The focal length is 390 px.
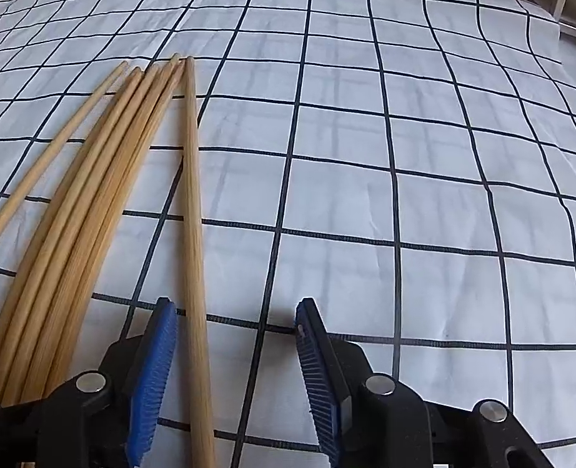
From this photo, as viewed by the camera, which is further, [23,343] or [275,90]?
[275,90]

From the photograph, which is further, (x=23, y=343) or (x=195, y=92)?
(x=195, y=92)

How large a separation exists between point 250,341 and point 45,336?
7.4cm

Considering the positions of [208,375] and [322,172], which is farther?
[322,172]

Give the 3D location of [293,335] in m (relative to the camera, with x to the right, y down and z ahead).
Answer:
(0.002, 0.034, 0.126)

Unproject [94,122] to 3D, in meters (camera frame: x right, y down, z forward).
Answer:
(-0.102, -0.060, 0.180)

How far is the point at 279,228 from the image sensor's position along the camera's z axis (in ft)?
0.489

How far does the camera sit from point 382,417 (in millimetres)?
71

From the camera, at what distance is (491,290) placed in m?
0.136

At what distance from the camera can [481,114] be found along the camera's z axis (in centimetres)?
19.3

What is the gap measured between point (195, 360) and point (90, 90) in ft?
0.566

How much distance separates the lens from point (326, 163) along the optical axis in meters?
0.168

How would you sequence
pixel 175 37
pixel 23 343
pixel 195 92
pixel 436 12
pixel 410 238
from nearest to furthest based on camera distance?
pixel 23 343
pixel 410 238
pixel 195 92
pixel 175 37
pixel 436 12

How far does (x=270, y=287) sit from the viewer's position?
0.445ft

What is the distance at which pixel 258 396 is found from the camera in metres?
0.115

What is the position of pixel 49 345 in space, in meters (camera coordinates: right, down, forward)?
(-0.083, 0.041, 0.112)

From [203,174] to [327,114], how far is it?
0.071 m

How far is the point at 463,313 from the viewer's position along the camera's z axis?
13.1 cm

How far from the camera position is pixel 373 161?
0.170 metres

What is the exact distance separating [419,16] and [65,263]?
0.293 meters

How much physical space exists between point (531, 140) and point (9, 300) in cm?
27.0

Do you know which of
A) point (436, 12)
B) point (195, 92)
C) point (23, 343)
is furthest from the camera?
point (436, 12)

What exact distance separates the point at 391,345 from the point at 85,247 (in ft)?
0.390
